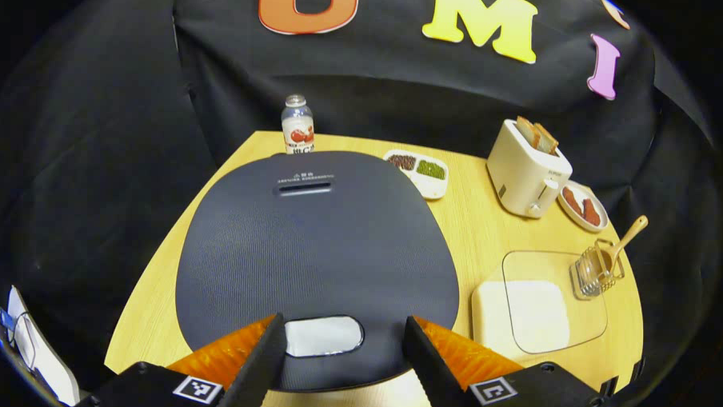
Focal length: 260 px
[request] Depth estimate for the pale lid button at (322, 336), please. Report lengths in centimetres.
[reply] Roughly 12.7 centimetres
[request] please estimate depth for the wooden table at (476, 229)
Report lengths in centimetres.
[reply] Roughly 43.8 centimetres
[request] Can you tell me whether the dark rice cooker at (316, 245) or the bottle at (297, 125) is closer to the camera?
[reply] The dark rice cooker
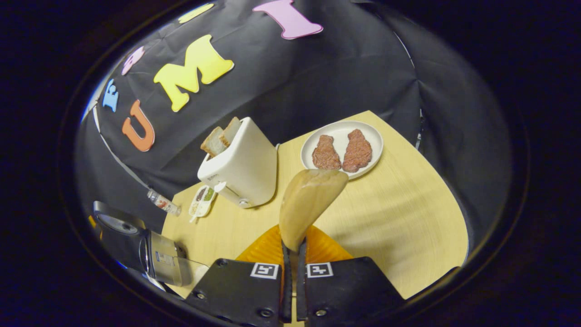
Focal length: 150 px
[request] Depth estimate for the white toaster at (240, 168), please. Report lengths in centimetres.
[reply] Roughly 27.1 centimetres
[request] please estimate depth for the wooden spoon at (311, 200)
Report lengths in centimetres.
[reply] Roughly 8.3 centimetres
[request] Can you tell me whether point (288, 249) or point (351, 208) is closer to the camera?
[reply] Point (288, 249)
